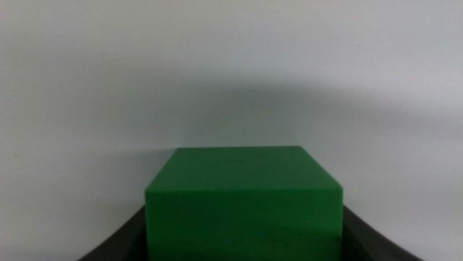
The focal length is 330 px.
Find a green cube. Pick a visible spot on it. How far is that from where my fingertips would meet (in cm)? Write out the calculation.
Where the fingertips would meet: at (246, 220), depth ≈ 11.9 cm
Green cube: at (244, 201), depth ≈ 8.5 cm
Ahead = object depth - fingertip depth = 8.5 - 11.9 = -3.4 cm
Right of the fingertips ≈ -0.3 cm
Down from the fingertips ≈ -1.4 cm
Distance = √(ahead² + right² + down²) = √((-3.4)² + (-0.3)² + (-1.4)²) = 3.7 cm
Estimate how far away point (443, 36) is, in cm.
12.0
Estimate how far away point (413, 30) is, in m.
0.12
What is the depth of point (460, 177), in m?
0.13
